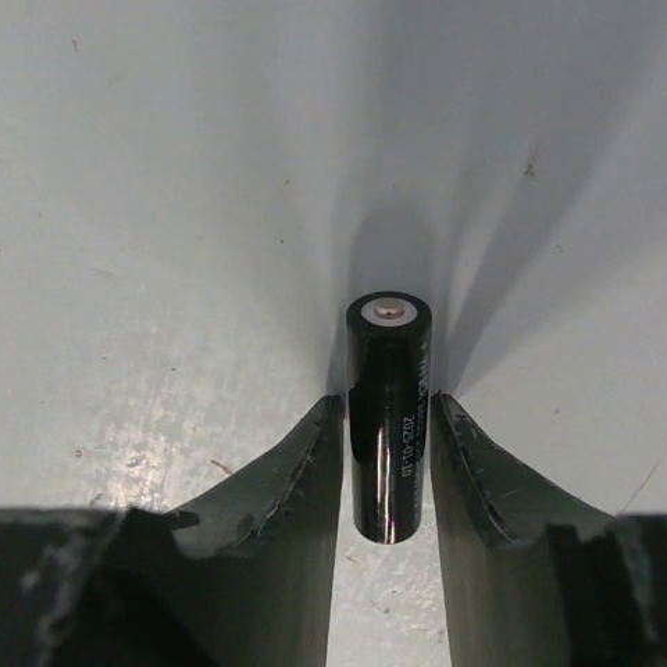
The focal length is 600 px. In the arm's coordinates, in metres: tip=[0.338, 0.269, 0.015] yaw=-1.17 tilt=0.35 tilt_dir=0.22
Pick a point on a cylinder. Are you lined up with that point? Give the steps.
Cylinder: pixel (389, 316)
Spot straight below the gripper: (386, 404)
Offset right in the image ≈ 0.000 m
Offset up in the image ≈ 0.031 m
Image right, in the arm's axes = (cos(yaw), sin(yaw)) = (cos(-1.17), sin(-1.17)) = (0.390, -0.921)
Image up, in the arm's axes = (-sin(yaw), cos(yaw)) = (0.921, 0.390)
Move = offset right × image right + offset up × image up = 0.000 × (0.390, -0.921) + 0.031 × (0.921, 0.390) = (0.029, 0.012) m
New position = tip + move = (0.338, 0.269) + (0.029, 0.012) = (0.367, 0.281) m
Length of the move = √(0.029² + 0.012²) = 0.031 m
Lined up (within 0.02 m)? 0.031 ≥ 0.02, so no
